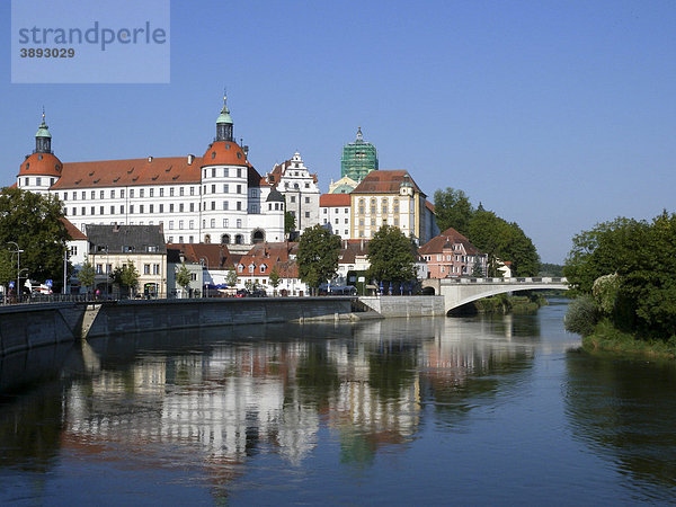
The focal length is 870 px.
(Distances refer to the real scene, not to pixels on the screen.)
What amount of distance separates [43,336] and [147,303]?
51.4 feet

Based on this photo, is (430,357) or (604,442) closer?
(604,442)

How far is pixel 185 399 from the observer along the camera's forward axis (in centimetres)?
4188

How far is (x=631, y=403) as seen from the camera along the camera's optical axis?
39812 millimetres

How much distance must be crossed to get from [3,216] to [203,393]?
39405 millimetres

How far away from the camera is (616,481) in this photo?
89.2ft

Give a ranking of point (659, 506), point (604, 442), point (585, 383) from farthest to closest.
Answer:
point (585, 383)
point (604, 442)
point (659, 506)

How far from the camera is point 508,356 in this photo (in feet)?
202

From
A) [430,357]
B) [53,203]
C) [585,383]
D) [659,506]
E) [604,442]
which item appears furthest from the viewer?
[53,203]

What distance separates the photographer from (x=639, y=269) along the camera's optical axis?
53.4m

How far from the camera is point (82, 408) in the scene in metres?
38.9

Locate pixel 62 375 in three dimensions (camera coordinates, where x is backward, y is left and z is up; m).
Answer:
(-48.78, 15.44, -6.85)

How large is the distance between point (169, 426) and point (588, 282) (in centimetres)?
4883

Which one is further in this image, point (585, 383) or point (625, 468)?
point (585, 383)

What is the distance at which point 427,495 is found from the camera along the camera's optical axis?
84.6ft

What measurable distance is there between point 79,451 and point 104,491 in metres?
5.31

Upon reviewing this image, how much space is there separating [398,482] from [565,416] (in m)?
13.1

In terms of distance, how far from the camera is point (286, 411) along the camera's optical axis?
1517 inches

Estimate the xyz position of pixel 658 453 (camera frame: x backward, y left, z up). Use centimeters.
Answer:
(-3048, -1123, -701)

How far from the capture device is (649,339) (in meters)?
56.9

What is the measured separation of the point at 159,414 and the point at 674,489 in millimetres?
21265

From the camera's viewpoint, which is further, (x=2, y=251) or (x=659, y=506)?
(x=2, y=251)

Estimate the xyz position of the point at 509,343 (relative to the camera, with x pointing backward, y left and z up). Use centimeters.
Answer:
(-7331, -1447, -755)
